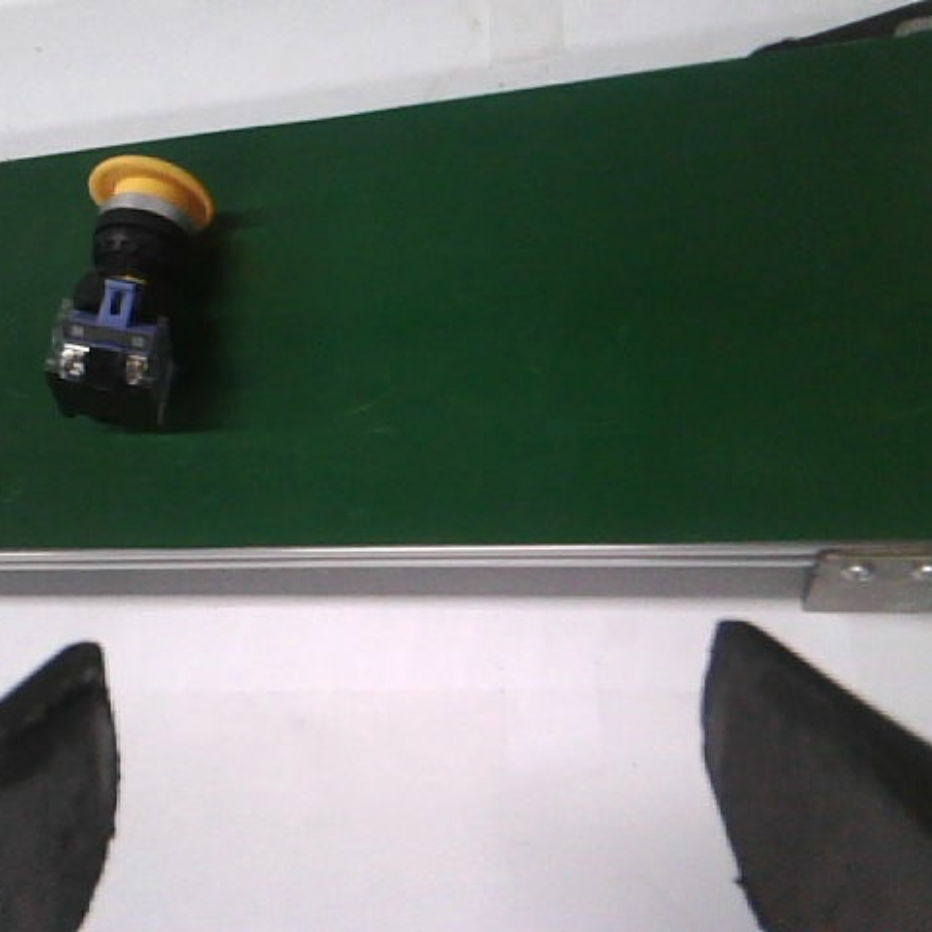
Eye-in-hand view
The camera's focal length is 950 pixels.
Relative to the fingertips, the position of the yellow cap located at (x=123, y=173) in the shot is higher.
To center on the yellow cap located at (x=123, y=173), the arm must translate left.
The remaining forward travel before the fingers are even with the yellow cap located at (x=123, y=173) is 20.3 cm.
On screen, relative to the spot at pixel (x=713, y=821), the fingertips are higher.
